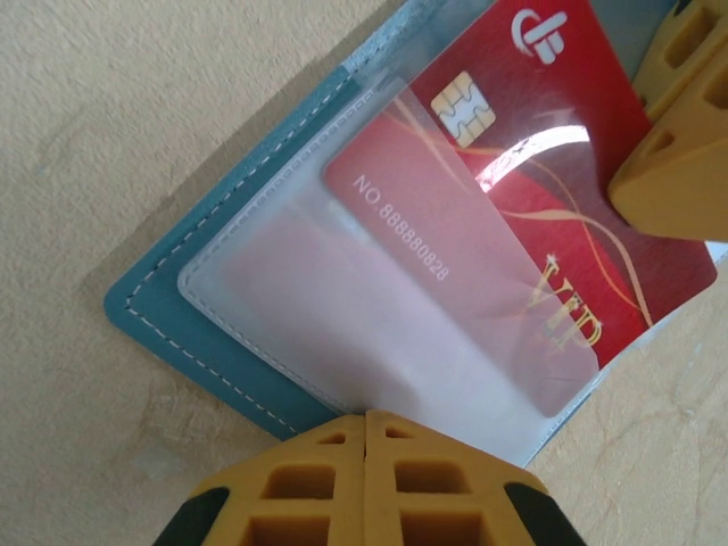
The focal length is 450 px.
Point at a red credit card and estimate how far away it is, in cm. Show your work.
Location: (521, 120)
Endpoints: (437, 299), (640, 108)
Span in pixels = sqrt((640 - 437)^2 + (299 - 108)^2) = 279 px
Physical span ≈ 5.4 cm
Depth = focal length * physical span / span in pixels = 450 * 5.4 / 279 = 8.7 cm
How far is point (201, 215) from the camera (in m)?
0.075
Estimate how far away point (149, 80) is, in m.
0.071
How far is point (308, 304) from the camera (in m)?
0.081
